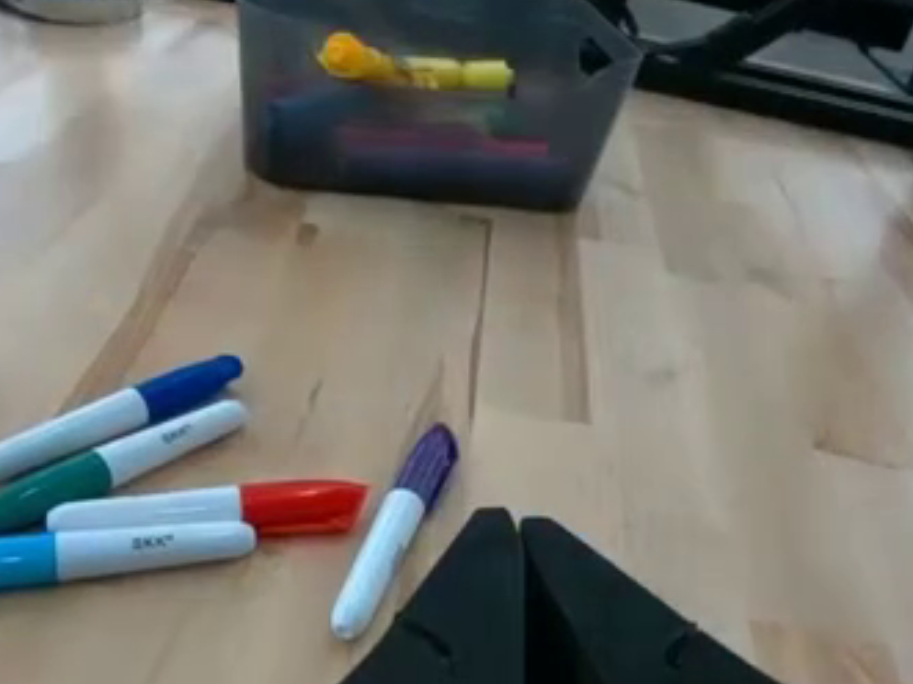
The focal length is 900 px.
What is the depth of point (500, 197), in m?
0.488
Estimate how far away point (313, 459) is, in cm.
31.0
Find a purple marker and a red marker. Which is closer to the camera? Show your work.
Purple marker: pixel (428, 461), depth ≈ 30.3 cm
Red marker: pixel (282, 508), depth ≈ 27.3 cm
Compare the depths: 27.3 < 30.3
Closer: red marker
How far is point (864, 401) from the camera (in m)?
0.412
